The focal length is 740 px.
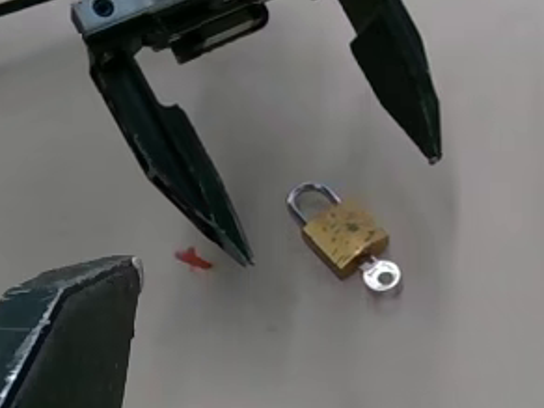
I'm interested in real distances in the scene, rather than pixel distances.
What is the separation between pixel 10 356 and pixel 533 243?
0.720 ft

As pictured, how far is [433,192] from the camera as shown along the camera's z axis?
0.27 m

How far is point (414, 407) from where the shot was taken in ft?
0.71

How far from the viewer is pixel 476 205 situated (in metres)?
0.27

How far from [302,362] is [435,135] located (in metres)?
0.09

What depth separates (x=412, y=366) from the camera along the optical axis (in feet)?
0.74

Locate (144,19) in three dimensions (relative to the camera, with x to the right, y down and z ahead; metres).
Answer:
(-0.037, -0.054, 0.220)

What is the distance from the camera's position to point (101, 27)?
214 millimetres

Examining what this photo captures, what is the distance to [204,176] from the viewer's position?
0.735 feet

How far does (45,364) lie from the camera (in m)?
0.07

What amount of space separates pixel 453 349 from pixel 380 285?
32 millimetres

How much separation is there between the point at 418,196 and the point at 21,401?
219mm

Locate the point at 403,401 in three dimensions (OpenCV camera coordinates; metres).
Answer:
(0.040, 0.060, 0.220)

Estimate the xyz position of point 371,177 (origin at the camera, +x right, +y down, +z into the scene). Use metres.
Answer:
(0.038, -0.010, 0.275)

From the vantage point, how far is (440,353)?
0.751ft

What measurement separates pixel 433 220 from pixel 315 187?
4.4cm

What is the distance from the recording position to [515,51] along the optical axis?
0.32m
